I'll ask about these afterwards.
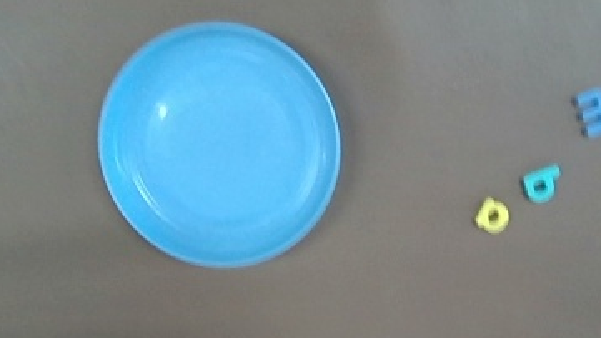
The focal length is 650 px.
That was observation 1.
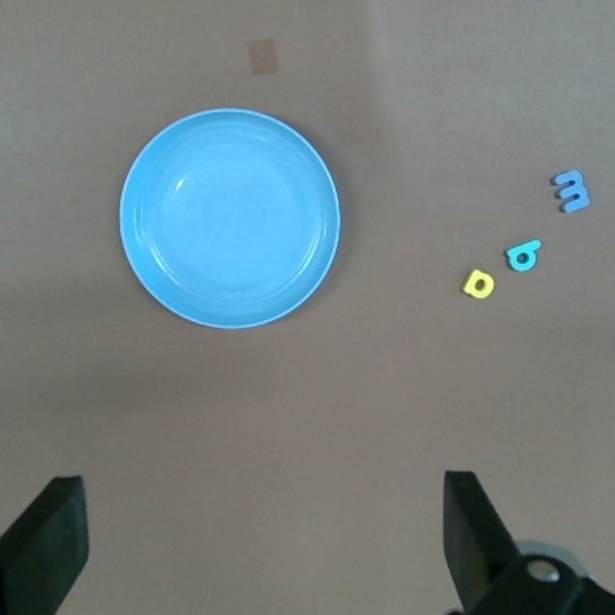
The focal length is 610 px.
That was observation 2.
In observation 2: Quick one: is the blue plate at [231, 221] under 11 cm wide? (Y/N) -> N
